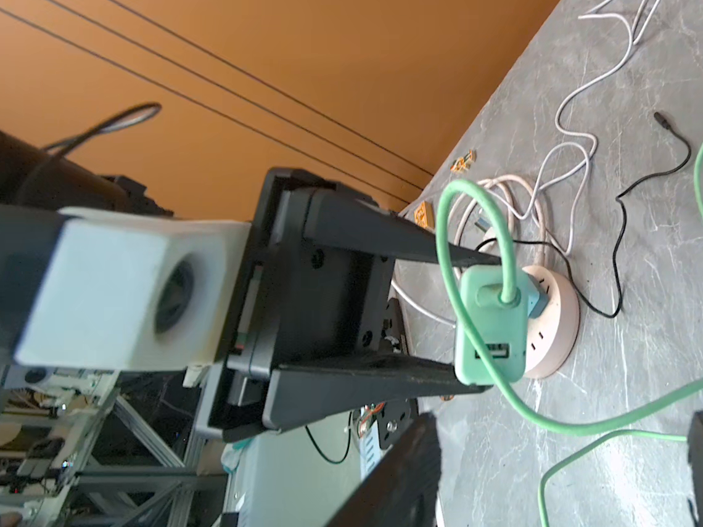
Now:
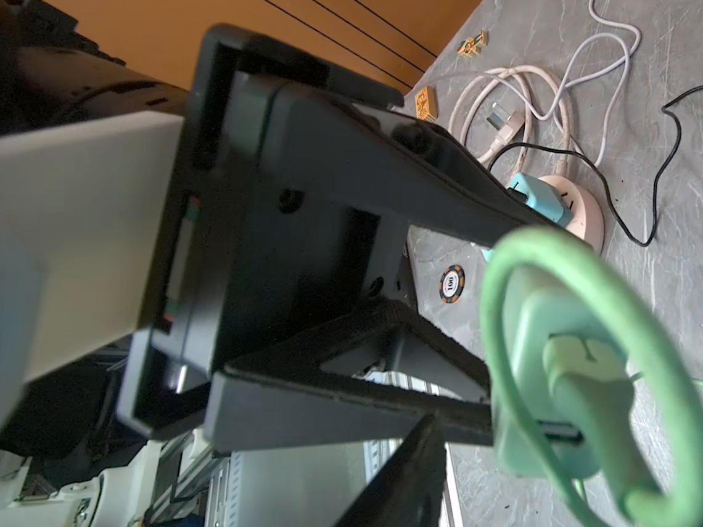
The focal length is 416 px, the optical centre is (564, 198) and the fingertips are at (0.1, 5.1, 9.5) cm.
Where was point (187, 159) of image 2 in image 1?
[254, 244]
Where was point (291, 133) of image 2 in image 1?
[322, 213]
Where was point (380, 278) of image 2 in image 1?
[369, 332]
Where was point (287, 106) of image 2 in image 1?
[320, 199]
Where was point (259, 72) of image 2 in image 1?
[297, 189]
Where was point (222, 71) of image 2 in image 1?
[275, 191]
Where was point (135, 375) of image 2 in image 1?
[211, 396]
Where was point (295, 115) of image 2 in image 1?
[325, 203]
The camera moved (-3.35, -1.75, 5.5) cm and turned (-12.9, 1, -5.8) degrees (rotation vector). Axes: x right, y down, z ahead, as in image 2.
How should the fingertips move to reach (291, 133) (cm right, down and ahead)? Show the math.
Same point in image 1: (322, 213)
Lens distortion: small, but non-square pixels can throw off triangulation
Depth ≈ 9.5 cm
Right of the camera = (x - centre x) * depth / focal length = (291 - 564) * 9.5 / 416 = -6.2 cm
Down from the camera = (y - centre y) * depth / focal length = (133 - 198) * 9.5 / 416 = -1.5 cm
Offset = (right, down, depth) - fingertips = (-6.2, -1.5, 9.5) - (0.1, 5.1, 9.5) = (-6.3, -6.6, 0.0) cm
Between the fingers? no
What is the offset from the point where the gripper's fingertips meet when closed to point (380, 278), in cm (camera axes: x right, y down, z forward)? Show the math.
Same point in image 1: (369, 332)
Lens distortion: small, but non-square pixels can throw off triangulation
Depth ≈ 15.4 cm
Right of the camera ≈ -6.8 cm
Down from the camera ≈ 2.8 cm
Offset = (right, down, depth) - fingertips = (-6.8, 2.8, 15.4) - (0.1, 5.1, 9.5) = (-6.9, -2.3, 5.9) cm
Between the fingers? no
